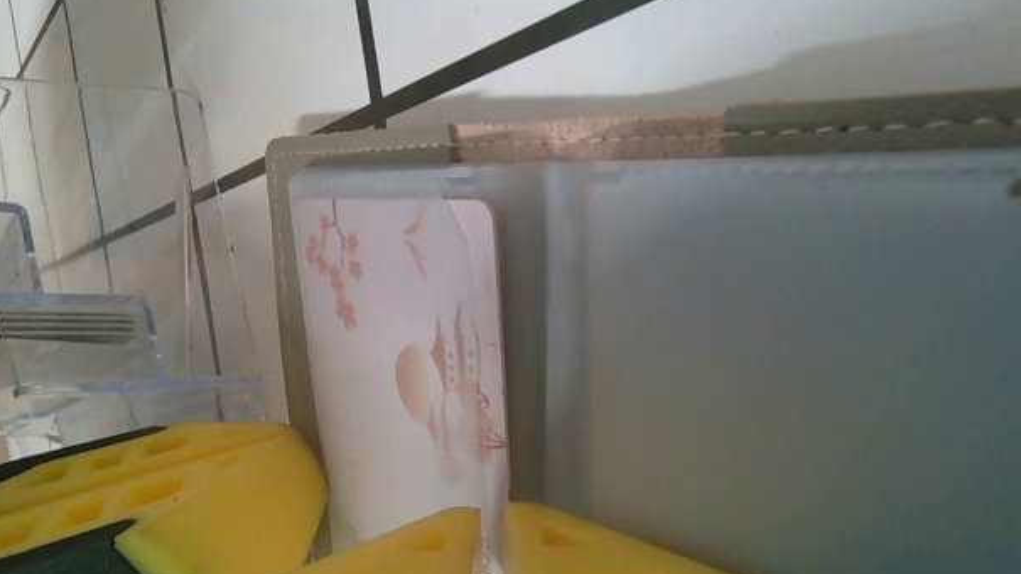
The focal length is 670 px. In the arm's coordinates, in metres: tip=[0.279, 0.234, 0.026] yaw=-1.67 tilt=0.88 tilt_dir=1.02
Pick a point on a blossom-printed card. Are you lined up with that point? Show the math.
Blossom-printed card: pixel (405, 372)
Where the gripper would land, going straight down: (558, 510)
Gap right in the image: about -0.021 m
Gap up in the image: about 0.021 m
Image right, in the arm's axes = (cos(yaw), sin(yaw)) = (cos(-1.67), sin(-1.67)) = (-0.099, -0.995)
Image up, in the arm's axes = (-sin(yaw), cos(yaw)) = (0.995, -0.099)
Move = gap right * image right + gap up * image up = -0.021 * (-0.099, -0.995) + 0.021 * (0.995, -0.099) = (0.023, 0.019) m
Goal = tip + move = (0.279, 0.234) + (0.023, 0.019) = (0.302, 0.253) m
Distance to move = sqrt(0.023^2 + 0.019^2) = 0.030 m
Lined up (within 0.02 m)? 0.030 >= 0.02, so no
